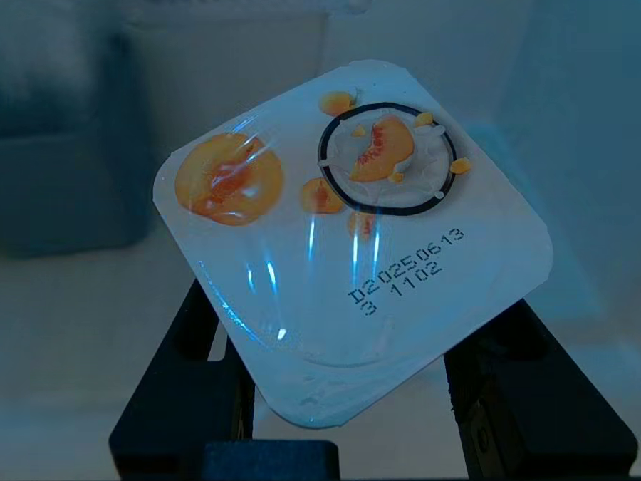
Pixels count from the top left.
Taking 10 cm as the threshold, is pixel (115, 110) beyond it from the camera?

Yes.

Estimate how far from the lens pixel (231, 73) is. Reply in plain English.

Pixel (231, 73) has a depth from the camera of 26.0 cm.

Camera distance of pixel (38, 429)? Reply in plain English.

The camera's distance to pixel (38, 429) comes out to 17.9 cm.

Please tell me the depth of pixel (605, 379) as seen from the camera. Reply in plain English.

Judging by eye, pixel (605, 379) is 19.1 cm from the camera.

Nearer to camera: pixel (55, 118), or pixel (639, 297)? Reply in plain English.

In this photo, of pixel (55, 118) and pixel (639, 297), the one closer to the camera is pixel (639, 297).

